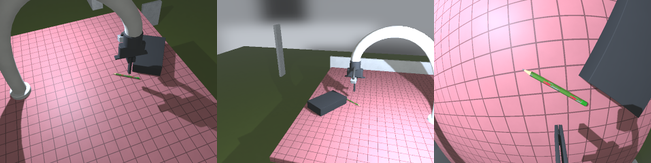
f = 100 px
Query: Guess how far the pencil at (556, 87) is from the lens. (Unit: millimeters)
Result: 170 millimetres or so.
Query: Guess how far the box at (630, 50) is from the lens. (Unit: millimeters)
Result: 103 millimetres or so.
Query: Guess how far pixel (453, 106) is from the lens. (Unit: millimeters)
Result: 217 millimetres or so.
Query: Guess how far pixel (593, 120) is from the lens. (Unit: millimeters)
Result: 185 millimetres or so.
